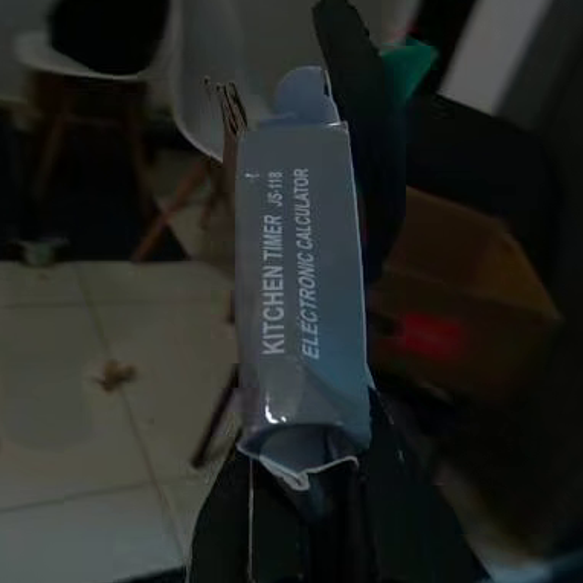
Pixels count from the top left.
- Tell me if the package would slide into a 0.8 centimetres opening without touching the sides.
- No.
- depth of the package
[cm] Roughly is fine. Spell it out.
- Nine centimetres.
